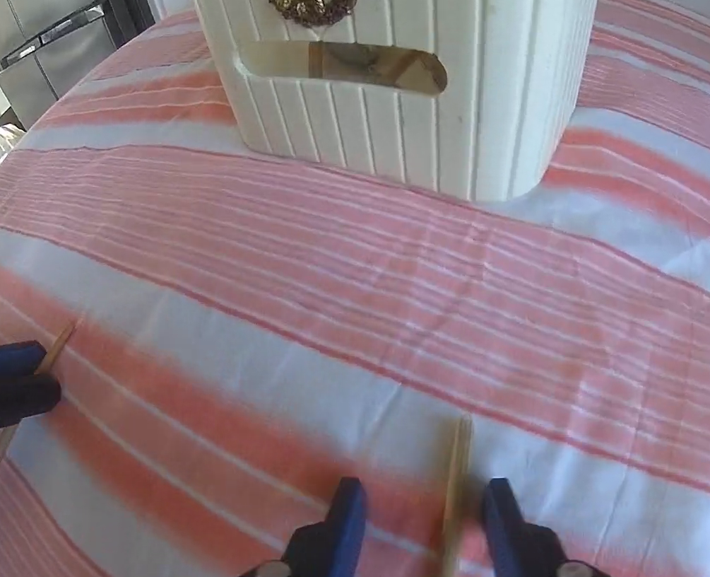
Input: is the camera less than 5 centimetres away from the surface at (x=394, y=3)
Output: No.
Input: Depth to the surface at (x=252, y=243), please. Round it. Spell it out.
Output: Eighteen centimetres.
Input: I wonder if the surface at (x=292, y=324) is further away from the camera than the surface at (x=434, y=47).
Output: Yes.
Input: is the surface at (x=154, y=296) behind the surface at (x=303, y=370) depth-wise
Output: Yes.
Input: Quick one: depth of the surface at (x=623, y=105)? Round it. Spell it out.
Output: Twenty centimetres.
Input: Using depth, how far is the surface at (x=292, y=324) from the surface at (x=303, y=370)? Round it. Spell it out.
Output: Two centimetres.
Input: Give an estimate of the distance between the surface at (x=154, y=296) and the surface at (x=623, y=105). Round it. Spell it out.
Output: Twenty-six centimetres.
